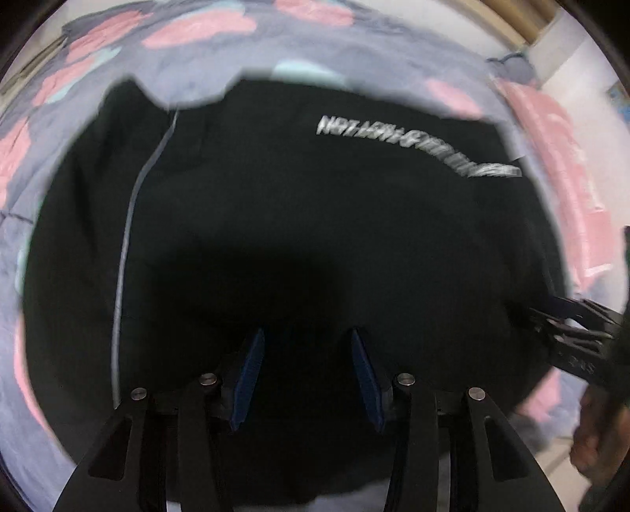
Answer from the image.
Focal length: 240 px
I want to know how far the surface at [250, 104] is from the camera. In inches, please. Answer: 5.8 in.
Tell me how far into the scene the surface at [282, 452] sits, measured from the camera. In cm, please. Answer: 9.9 cm.
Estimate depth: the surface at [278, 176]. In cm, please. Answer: 13.7 cm.
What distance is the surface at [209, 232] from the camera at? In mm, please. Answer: 126 mm.
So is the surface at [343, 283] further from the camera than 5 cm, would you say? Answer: Yes.
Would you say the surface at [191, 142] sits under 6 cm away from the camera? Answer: No.
